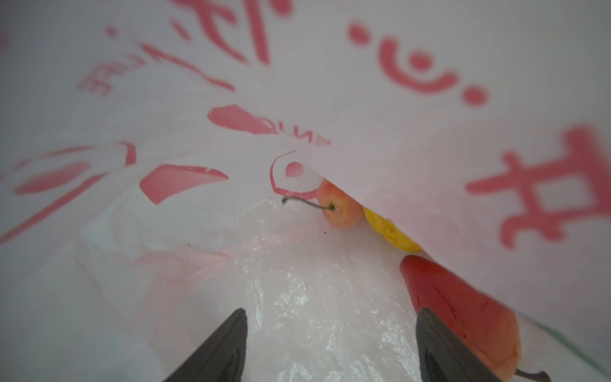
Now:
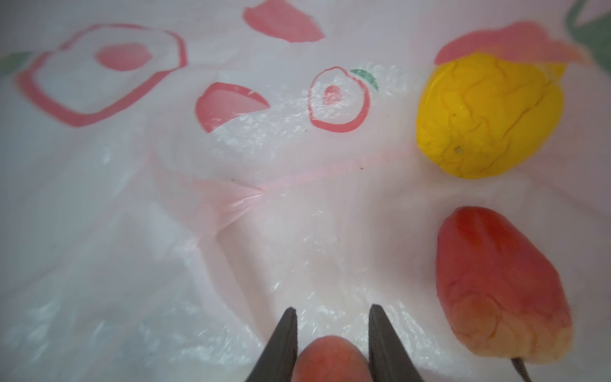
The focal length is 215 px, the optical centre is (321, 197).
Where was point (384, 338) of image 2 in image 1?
on the gripper
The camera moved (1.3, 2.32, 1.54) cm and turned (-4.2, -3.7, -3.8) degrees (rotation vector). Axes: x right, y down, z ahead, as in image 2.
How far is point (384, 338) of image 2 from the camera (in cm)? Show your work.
In image 1: it moves with the camera, so can't triangulate
Depth by eye ≈ 7.1 cm
